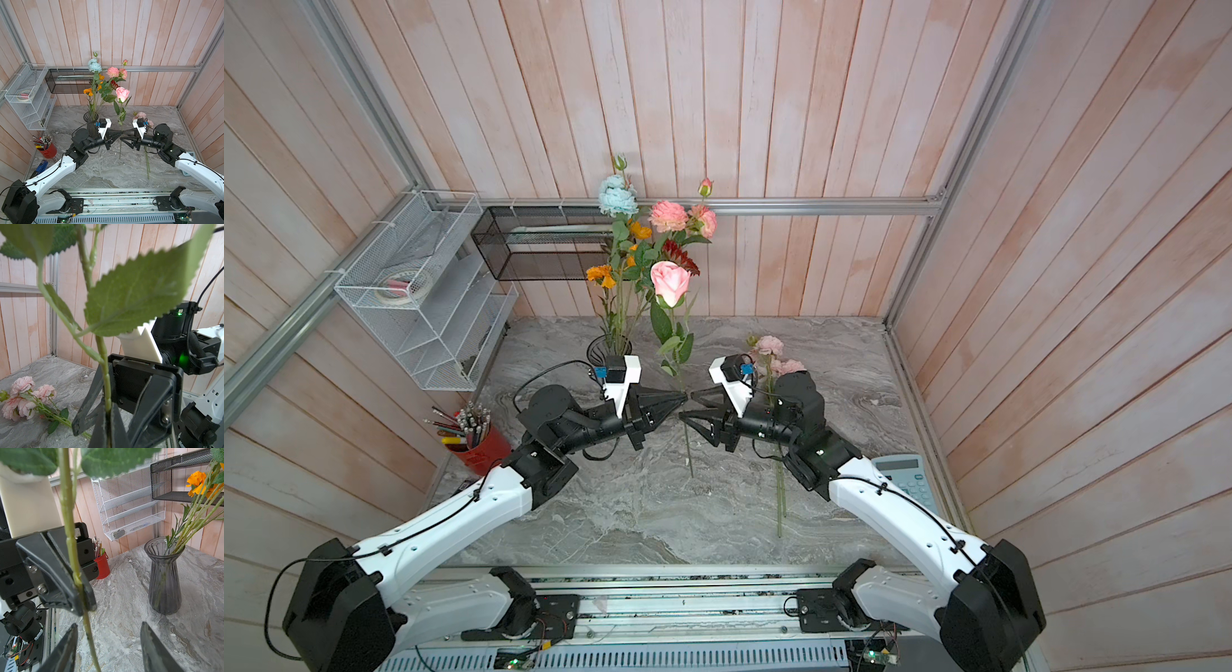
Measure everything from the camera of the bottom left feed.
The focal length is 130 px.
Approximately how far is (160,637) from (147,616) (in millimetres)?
70

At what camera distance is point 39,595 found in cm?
12.2

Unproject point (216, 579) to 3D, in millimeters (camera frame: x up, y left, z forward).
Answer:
(-67, -388, 469)

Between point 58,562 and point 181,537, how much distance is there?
30.9 centimetres

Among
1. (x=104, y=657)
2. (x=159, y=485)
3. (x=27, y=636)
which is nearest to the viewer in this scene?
(x=104, y=657)

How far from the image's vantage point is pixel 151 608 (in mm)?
441

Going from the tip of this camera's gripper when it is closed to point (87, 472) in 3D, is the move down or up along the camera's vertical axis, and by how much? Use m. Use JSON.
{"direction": "up", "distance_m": 0.086}

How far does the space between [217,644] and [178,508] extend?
57.1 centimetres

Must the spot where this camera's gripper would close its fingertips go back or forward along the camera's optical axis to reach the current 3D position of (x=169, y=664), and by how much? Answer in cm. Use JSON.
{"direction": "back", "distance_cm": 3.7}

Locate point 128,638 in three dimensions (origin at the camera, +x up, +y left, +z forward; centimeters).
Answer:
(-22.0, -4.9, 38.1)

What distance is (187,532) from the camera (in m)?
0.310

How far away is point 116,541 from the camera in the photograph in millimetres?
791

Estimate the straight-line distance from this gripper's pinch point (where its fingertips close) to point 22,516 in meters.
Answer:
0.129

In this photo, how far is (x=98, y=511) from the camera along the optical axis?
67.8cm

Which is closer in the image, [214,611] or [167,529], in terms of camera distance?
[214,611]

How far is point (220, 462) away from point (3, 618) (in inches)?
23.68

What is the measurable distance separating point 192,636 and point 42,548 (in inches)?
16.68

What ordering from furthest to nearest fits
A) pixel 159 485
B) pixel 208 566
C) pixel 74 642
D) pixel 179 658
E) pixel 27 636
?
1. pixel 159 485
2. pixel 208 566
3. pixel 27 636
4. pixel 179 658
5. pixel 74 642

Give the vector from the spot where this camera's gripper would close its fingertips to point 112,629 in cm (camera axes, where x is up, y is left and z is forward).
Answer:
(-16.3, -0.2, 31.7)

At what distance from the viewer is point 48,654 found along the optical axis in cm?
39.3

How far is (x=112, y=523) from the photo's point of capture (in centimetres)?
63.7

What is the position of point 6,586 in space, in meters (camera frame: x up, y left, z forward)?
(-0.023, 0.099, 0.116)

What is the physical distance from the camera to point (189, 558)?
59.4cm

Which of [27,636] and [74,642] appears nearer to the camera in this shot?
[74,642]

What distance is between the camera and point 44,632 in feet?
1.476

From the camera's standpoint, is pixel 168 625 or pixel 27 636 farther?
pixel 27 636

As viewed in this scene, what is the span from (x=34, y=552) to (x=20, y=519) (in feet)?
0.172
